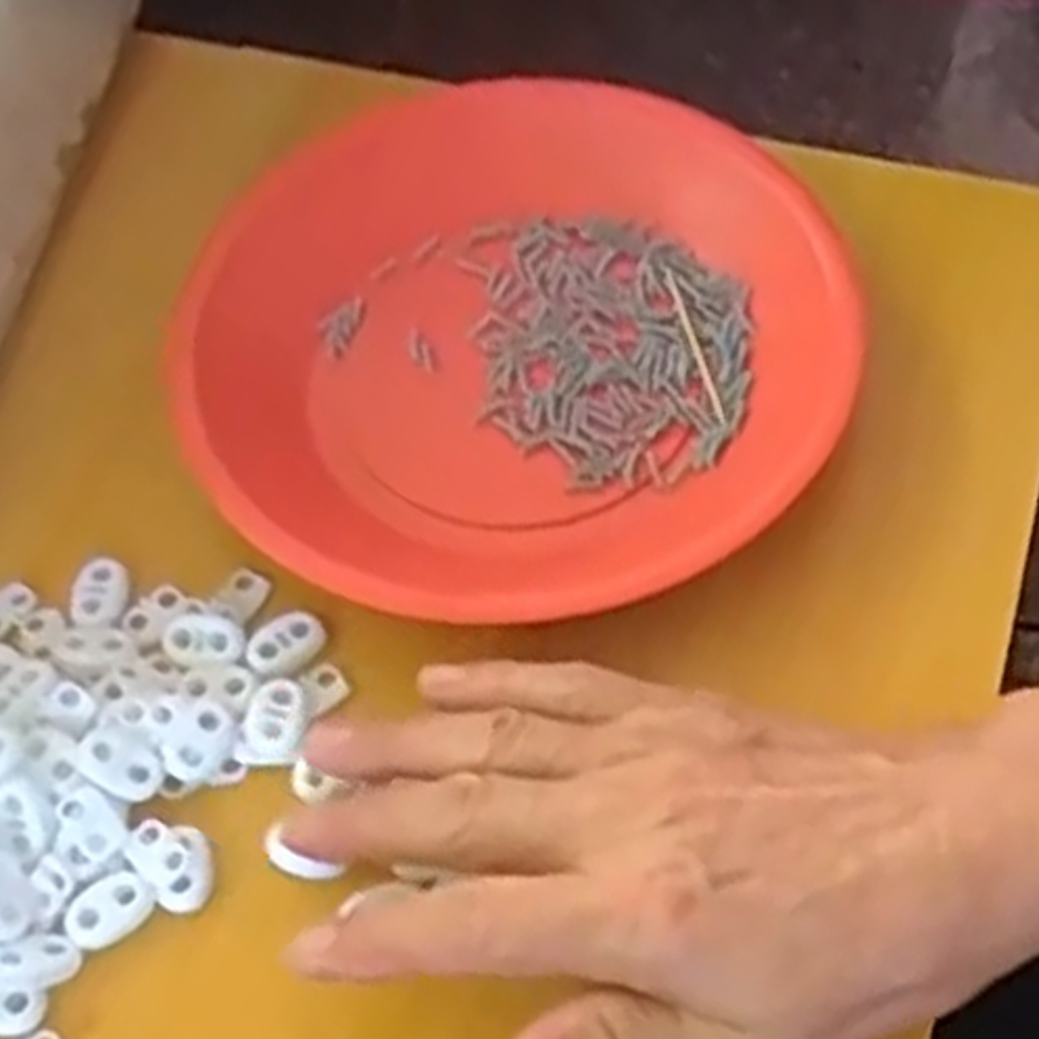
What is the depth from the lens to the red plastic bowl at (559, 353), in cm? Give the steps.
Opposite edges: (167, 353), (864, 348)
True size across the view ≈ 20.8 cm
Apparent size = √((864 - 167)² + (353 - 348)²) = 697 px
Focal length ≈ 1530 px
Distance = focal length × true size / apparent size = 1530 × 20.8 / 697 = 45.7 cm
